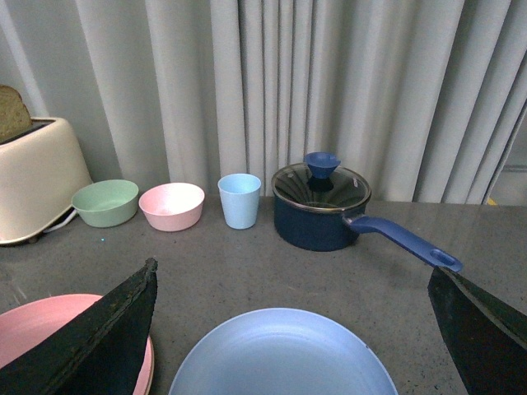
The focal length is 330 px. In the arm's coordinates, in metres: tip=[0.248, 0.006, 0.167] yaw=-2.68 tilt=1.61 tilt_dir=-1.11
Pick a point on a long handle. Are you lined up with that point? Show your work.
Long handle: pixel (363, 224)
Spot straight below the gripper: below the picture
Gap right in the picture ≈ 0.126 m
Gap up in the picture ≈ 0.318 m
Picture right, in the arm's axes = (cos(yaw), sin(yaw)) = (cos(-2.68), sin(-2.68)) = (-0.895, -0.445)
Picture up, in the arm's axes = (-sin(yaw), cos(yaw)) = (0.445, -0.895)
Move = gap right × picture right + gap up × picture up = 0.126 × (-0.895, -0.445) + 0.318 × (0.445, -0.895) = (0.029, -0.341) m
New position = tip + move = (0.248, 0.006) + (0.029, -0.341) = (0.277, -0.335) m
Length of the move = √(0.029² + (-0.341)²) = 0.342 m
Lined up (within 0.02 m)? 0.342 ≥ 0.02, so no
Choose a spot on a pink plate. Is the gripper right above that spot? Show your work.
Pink plate: pixel (28, 324)
Spot straight below the gripper: below the picture
Gap right in the picture ≈ -0.291 m
Gap up in the picture ≈ 0.189 m
Picture right, in the arm's axes = (cos(yaw), sin(yaw)) = (cos(-2.68), sin(-2.68)) = (-0.895, -0.445)
Picture up, in the arm's axes = (-sin(yaw), cos(yaw)) = (0.445, -0.895)
Move = gap right × picture right + gap up × picture up = -0.291 × (-0.895, -0.445) + 0.189 × (0.445, -0.895) = (0.345, -0.040) m
New position = tip + move = (0.248, 0.006) + (0.345, -0.040) = (0.593, -0.034) m
Length of the move = √(0.345² + (-0.040)²) = 0.347 m
Lined up (within 0.02 m)? 0.347 ≥ 0.02, so no
